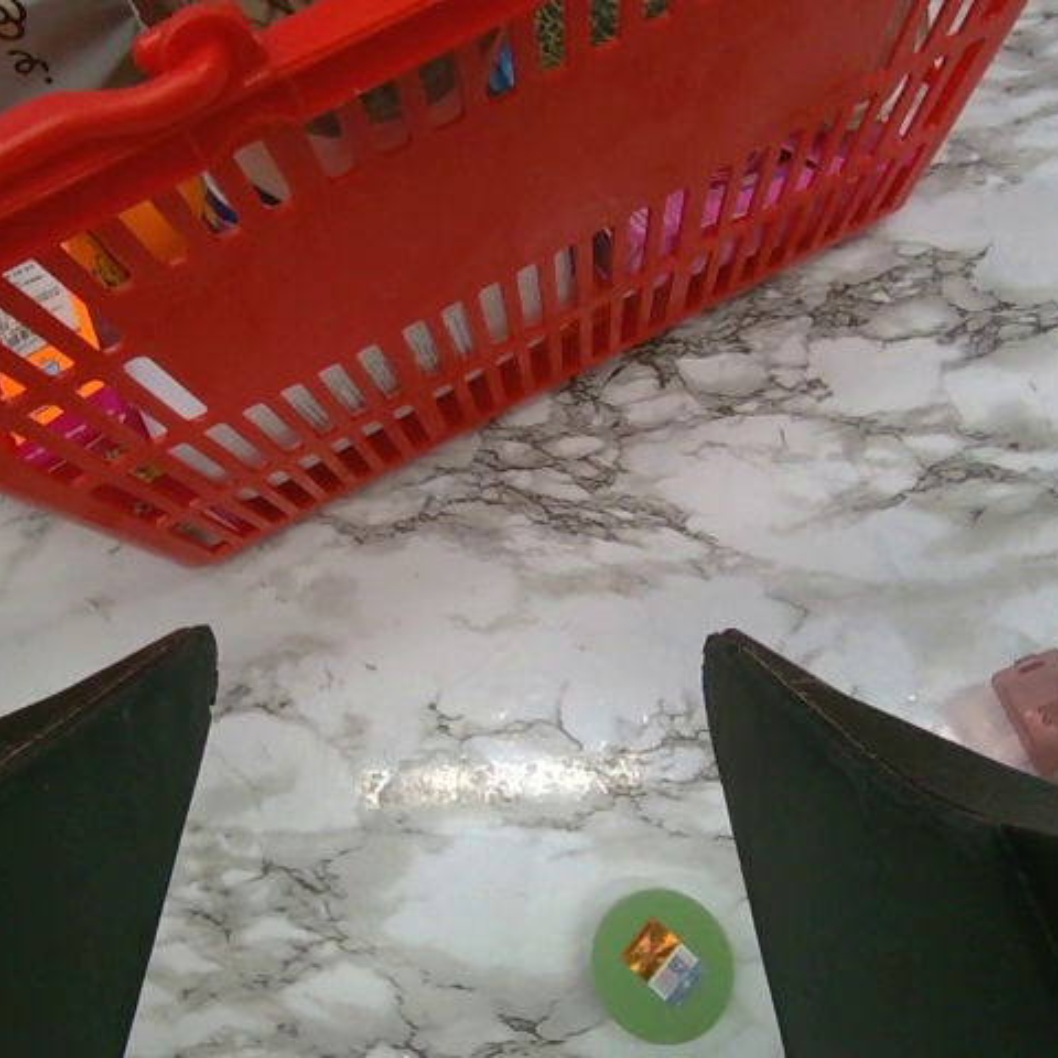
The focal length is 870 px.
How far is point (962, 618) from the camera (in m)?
0.342
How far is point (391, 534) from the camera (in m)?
0.394
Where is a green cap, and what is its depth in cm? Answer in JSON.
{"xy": [662, 959], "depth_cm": 29.9}
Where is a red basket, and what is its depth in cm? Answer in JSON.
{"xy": [516, 232], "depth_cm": 28.1}
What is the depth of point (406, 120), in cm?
21.8
